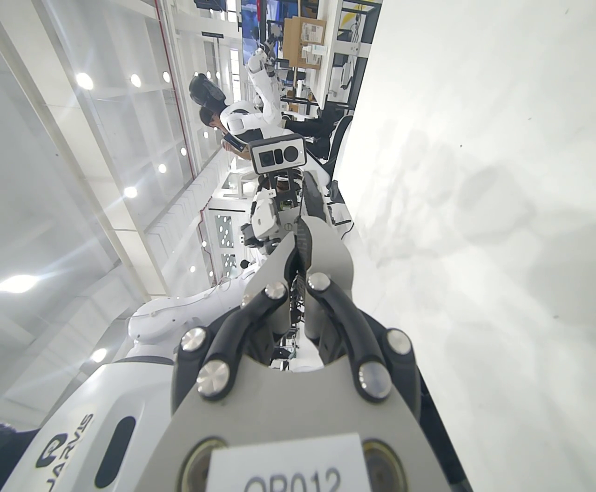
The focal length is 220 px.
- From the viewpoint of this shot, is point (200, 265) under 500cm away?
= No.
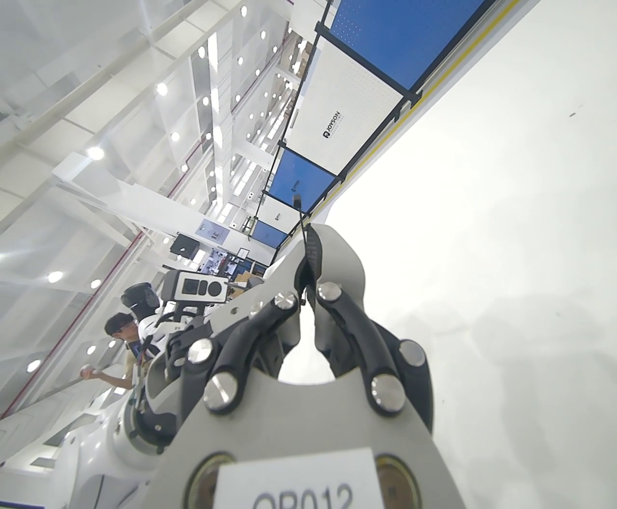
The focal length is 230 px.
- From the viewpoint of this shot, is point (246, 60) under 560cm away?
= No.
